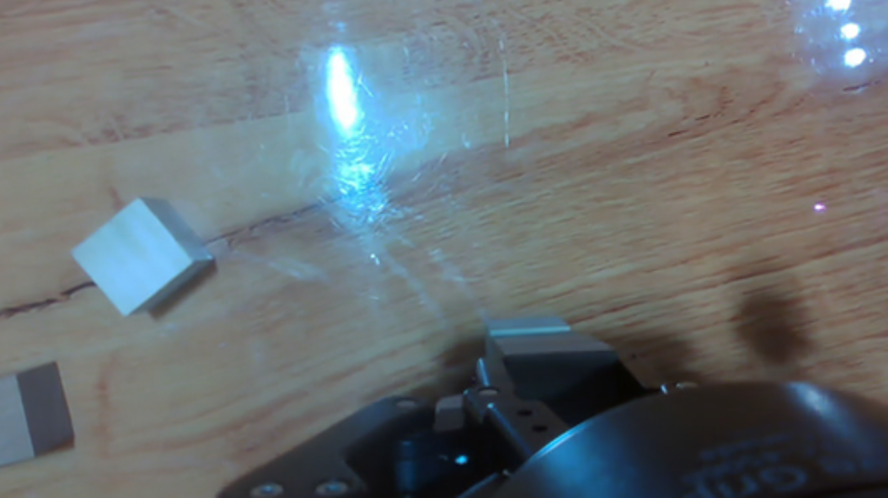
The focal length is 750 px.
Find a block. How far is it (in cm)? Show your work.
Location: (142, 256)
Edges: (113, 219), (172, 291)
Span in the image = √((172 - 113)² + (291 - 219)²) = 93 px
Actual span ≈ 3.2 cm
Depth = focal length · actual span / span in the image = 750 · 3.2 / 93 = 25.8 cm
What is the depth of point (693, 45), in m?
0.301
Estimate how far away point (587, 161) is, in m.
0.298
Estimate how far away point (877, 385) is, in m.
0.300
